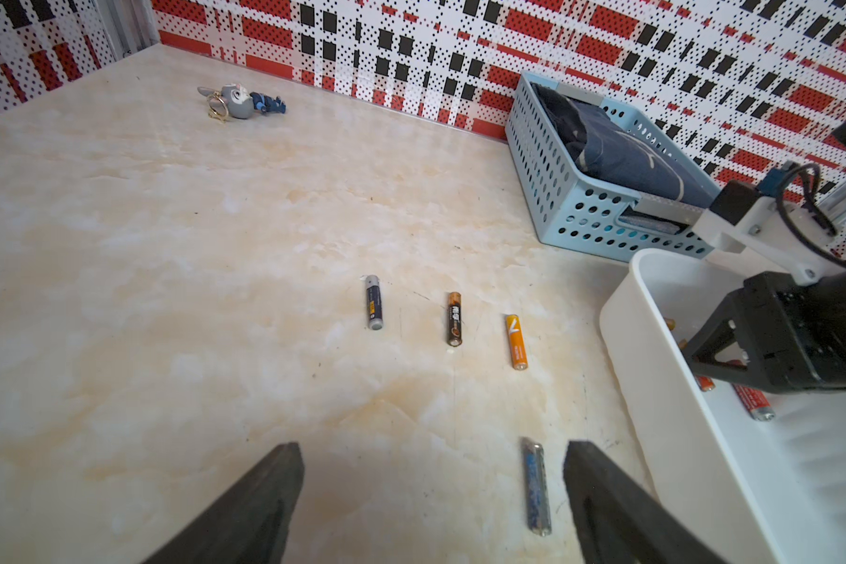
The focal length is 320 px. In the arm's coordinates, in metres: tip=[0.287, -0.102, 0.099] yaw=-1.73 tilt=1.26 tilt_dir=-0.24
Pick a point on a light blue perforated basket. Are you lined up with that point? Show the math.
Light blue perforated basket: at (563, 196)
Going straight down, the gripper lands at: (384, 523)
Error right in the image: about 0.140 m
Error up in the image: about 0.241 m
Image right, in the arm's axes = (cos(yaw), sin(yaw)) = (cos(-1.73), sin(-1.73)) = (-0.159, -0.987)
Image up, in the arm's axes = (-sin(yaw), cos(yaw)) = (0.987, -0.159)
Move = error right * image right + error up * image up = 0.140 * (-0.159, -0.987) + 0.241 * (0.987, -0.159) = (0.216, -0.176) m
New position = tip + move = (0.287, -0.102) + (0.216, -0.176) = (0.503, -0.278) m
Distance to move = sqrt(0.216^2 + (-0.176)^2) = 0.279 m
Lined up (within 0.02 m)? 0.279 >= 0.02, so no
